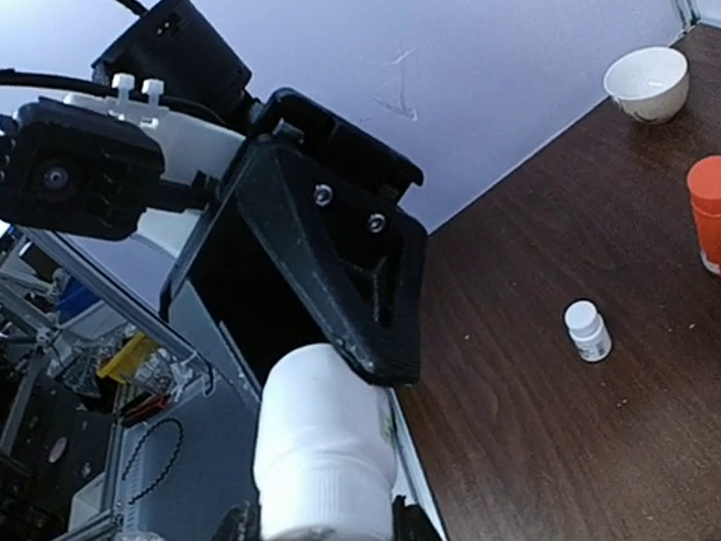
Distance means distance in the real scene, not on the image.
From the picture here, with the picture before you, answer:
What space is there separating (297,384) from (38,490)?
11.481 feet

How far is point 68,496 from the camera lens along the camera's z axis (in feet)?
7.68

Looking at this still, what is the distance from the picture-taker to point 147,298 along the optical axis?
750 millimetres

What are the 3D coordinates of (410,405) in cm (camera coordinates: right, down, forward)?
(5.6, 14.8, 54.9)

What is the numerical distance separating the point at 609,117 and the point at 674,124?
0.10m

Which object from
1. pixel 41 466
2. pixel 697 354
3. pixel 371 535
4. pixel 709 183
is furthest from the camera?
pixel 41 466

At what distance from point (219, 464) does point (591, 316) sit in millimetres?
515

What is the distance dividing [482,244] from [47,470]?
3261 mm

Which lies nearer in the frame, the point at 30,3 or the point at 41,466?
the point at 30,3

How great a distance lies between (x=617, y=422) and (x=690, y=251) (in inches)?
7.50

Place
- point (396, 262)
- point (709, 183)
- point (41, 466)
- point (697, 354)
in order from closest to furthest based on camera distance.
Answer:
point (396, 262) < point (709, 183) < point (697, 354) < point (41, 466)

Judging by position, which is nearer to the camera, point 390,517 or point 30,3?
point 390,517

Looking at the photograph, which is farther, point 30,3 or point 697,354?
point 30,3

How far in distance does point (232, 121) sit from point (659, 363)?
0.40 meters

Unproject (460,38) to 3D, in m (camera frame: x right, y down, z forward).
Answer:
(0.141, -0.315, 0.645)

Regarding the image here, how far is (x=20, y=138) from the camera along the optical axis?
0.370 ft

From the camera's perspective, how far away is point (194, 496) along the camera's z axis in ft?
2.11

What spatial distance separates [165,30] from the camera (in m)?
0.19

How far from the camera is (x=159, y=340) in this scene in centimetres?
77.3

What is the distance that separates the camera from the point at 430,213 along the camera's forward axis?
30.58 inches

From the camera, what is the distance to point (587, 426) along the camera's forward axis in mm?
411

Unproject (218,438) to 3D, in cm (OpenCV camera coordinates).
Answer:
(-20.3, 24.6, 69.7)

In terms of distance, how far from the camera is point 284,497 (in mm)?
87
